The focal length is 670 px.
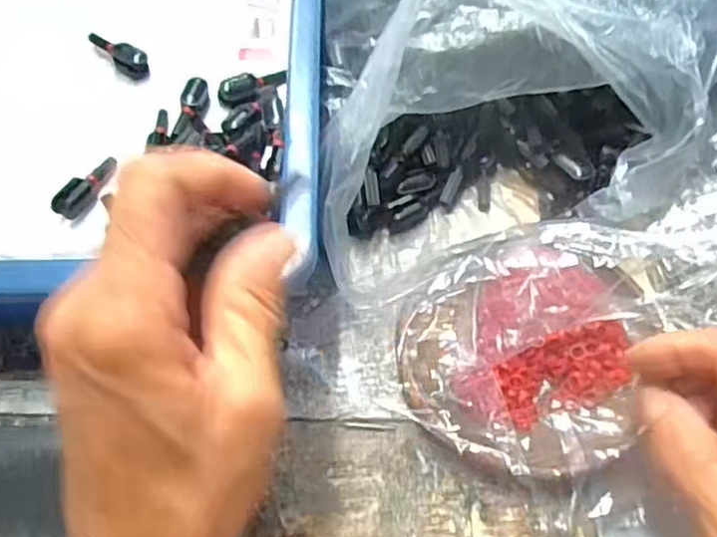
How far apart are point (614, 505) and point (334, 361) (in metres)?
0.13

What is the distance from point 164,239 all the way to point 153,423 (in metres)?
0.04

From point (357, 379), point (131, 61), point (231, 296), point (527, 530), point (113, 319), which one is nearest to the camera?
point (113, 319)

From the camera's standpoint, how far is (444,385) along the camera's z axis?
0.28 m

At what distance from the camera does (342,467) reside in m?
0.29

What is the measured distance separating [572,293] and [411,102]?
11.4cm

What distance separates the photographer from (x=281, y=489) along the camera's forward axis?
0.28 meters

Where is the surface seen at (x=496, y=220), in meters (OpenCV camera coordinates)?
(0.071, -0.025, 0.348)

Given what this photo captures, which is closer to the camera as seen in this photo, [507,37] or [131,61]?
[507,37]

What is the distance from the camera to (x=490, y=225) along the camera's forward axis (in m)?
0.35

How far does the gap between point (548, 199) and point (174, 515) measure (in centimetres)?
25.2

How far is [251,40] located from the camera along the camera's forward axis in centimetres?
40.4

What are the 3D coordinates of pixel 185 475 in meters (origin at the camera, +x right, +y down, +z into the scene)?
(-0.041, 0.050, 0.159)

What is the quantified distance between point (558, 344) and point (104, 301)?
0.680ft

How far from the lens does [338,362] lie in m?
0.31

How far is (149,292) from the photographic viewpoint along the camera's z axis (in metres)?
0.16

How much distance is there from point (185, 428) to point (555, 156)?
248 mm

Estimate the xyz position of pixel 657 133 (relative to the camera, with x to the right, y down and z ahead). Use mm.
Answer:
(140, -64, 320)

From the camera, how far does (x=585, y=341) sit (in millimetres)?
295

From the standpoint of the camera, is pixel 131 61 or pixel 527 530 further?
pixel 131 61

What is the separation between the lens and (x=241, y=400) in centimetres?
16.7

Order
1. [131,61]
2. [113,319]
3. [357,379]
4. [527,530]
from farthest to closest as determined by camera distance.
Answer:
[131,61], [357,379], [527,530], [113,319]
